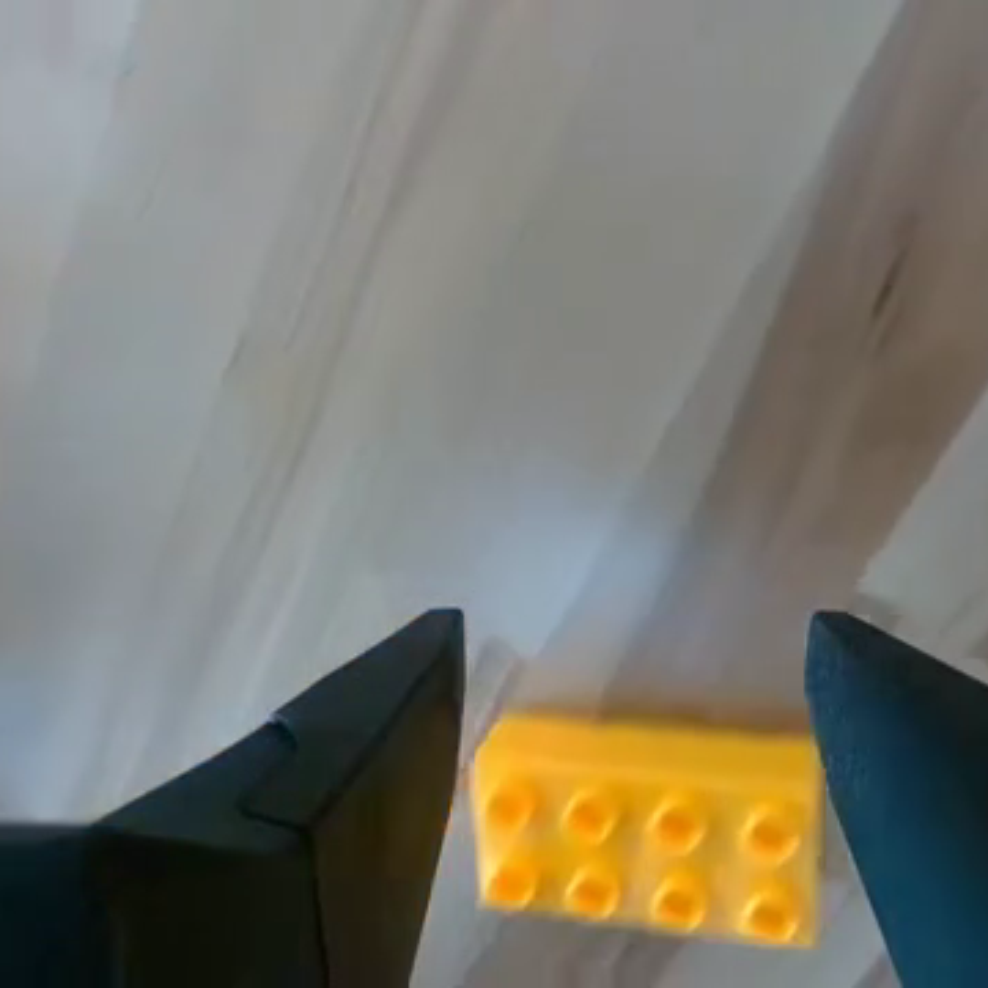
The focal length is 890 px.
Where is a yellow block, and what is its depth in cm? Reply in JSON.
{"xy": [643, 819], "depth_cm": 16.1}
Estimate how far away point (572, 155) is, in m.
0.160
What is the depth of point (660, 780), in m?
0.159
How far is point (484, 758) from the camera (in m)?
0.170
